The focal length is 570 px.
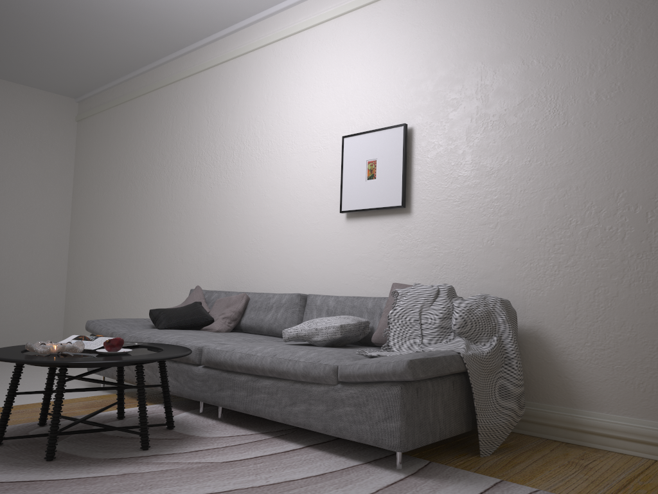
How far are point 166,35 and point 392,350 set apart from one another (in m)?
4.13

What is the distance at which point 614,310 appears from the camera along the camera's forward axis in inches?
116

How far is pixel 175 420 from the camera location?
3.25 meters

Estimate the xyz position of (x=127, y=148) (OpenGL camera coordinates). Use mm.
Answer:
(-2586, 1137, -6563)

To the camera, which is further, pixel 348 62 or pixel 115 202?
pixel 115 202

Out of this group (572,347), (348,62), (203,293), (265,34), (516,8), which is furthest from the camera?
(265,34)

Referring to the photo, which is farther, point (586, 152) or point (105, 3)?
point (105, 3)

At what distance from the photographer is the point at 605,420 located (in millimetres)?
2912

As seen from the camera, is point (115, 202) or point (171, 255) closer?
point (171, 255)

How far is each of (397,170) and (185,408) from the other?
2066mm

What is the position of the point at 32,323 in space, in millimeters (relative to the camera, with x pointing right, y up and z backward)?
(-3959, -936, -7059)

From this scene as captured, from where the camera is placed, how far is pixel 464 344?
2806 millimetres

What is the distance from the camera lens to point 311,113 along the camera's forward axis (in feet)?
15.0

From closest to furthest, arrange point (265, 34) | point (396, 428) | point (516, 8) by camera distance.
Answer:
1. point (396, 428)
2. point (516, 8)
3. point (265, 34)

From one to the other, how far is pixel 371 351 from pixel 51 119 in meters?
6.25

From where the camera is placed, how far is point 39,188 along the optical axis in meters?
7.17

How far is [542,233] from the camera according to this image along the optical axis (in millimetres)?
3235

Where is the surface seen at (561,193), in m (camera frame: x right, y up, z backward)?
(1.17, 0.30, -3.18)

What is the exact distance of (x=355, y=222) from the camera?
4176mm

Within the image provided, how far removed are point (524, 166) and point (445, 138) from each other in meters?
0.60

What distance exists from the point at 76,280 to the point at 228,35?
380 centimetres

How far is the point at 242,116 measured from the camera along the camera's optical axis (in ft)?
17.0

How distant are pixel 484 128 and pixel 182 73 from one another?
3.61 meters
